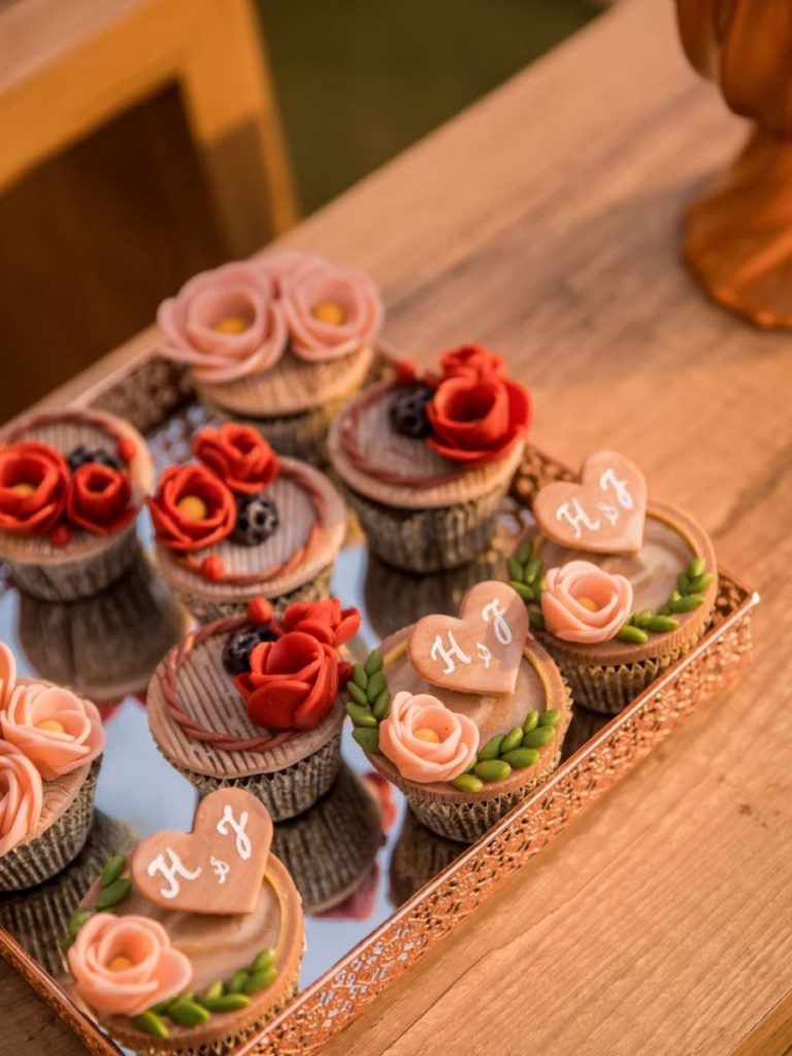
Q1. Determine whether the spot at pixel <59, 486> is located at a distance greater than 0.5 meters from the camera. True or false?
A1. True.

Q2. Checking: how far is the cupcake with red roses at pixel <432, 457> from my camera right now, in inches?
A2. About 31.9 inches from the camera.

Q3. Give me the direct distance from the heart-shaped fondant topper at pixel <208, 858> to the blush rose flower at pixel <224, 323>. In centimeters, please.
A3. Straight line: 23.8 centimeters.

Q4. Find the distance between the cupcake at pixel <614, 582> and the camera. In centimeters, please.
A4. I'd estimate 74.1 centimeters.

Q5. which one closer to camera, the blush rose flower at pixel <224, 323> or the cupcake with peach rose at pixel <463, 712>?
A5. It looks like the cupcake with peach rose is nearer.

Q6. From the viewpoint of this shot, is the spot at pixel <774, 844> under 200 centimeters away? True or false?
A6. True.

